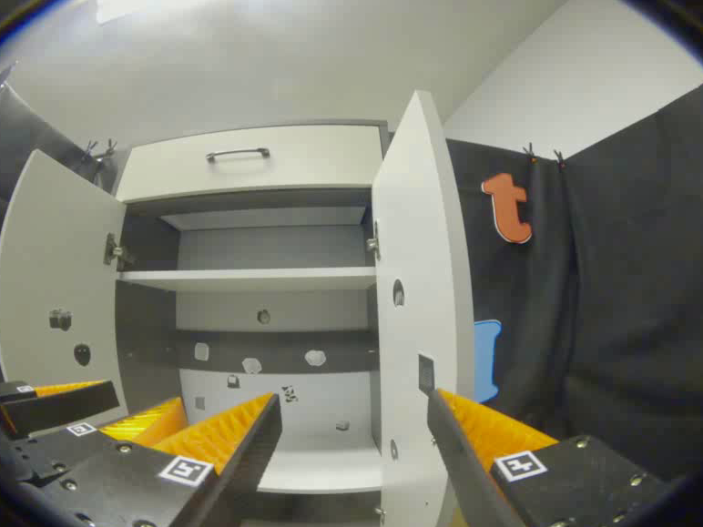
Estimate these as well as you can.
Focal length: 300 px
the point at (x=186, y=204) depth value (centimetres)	47.2
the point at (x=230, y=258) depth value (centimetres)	68.8
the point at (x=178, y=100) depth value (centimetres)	154.5
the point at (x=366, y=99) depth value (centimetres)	193.5
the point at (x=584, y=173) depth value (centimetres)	78.7
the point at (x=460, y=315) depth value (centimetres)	18.6
